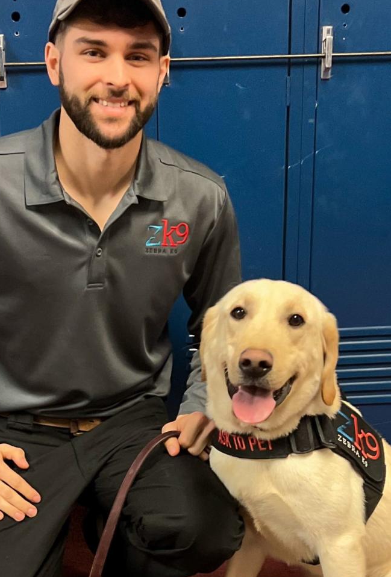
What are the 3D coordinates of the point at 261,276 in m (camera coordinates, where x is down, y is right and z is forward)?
(-0.04, 0.22, 2.54)

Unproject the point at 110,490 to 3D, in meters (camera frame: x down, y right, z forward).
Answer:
(0.53, -0.22, 1.92)

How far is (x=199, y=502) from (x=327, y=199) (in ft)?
3.85

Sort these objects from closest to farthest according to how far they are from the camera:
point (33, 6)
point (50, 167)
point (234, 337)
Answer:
point (234, 337), point (50, 167), point (33, 6)

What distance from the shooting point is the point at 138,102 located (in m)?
1.90

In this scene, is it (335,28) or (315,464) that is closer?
(315,464)

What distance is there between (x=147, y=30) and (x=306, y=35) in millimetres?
719

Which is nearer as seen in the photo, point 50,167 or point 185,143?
point 50,167

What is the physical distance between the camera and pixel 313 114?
248cm

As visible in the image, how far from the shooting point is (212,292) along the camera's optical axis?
2.20m

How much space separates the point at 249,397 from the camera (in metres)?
1.61

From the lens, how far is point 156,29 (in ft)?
6.34

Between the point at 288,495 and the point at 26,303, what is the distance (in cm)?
84

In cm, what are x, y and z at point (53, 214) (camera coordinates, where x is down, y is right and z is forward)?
(-19, -37, 193)

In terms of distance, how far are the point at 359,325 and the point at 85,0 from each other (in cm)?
137

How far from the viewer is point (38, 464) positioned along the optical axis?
6.37ft

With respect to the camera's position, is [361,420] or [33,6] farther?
[33,6]

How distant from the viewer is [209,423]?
76.8 inches

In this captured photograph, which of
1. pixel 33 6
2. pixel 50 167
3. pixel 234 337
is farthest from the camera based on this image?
pixel 33 6

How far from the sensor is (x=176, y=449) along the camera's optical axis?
1.91 metres

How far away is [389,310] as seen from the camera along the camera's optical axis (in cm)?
259

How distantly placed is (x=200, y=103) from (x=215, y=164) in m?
0.19

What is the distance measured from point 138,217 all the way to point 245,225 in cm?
61
